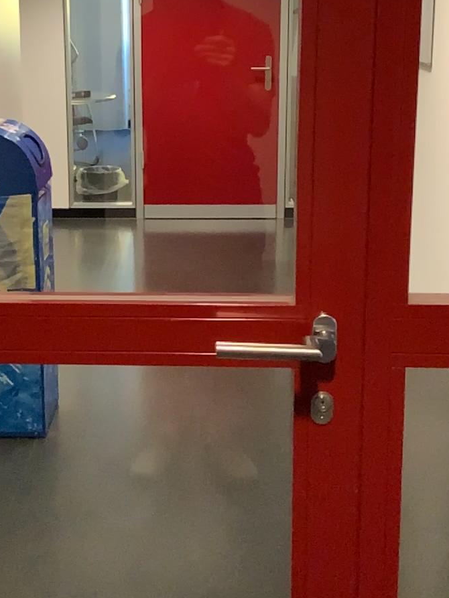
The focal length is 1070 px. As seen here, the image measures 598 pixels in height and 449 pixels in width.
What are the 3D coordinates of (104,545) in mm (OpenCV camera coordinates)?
(-341, 698, 3060)

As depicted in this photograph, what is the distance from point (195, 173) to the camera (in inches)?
125

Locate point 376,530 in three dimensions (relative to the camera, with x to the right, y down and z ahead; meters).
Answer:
(0.21, 0.33, 1.57)

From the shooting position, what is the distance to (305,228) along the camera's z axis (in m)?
1.48

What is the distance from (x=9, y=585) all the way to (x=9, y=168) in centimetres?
140

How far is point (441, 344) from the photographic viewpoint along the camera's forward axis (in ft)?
4.91

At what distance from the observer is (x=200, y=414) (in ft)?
13.0

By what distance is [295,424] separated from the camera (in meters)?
1.55

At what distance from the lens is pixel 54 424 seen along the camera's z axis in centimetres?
387

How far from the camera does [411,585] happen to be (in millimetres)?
2899

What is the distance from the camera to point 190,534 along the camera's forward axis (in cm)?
313

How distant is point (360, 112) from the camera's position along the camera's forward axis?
1408 millimetres

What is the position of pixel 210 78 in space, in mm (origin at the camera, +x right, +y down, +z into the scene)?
(-41, -666, 3198)
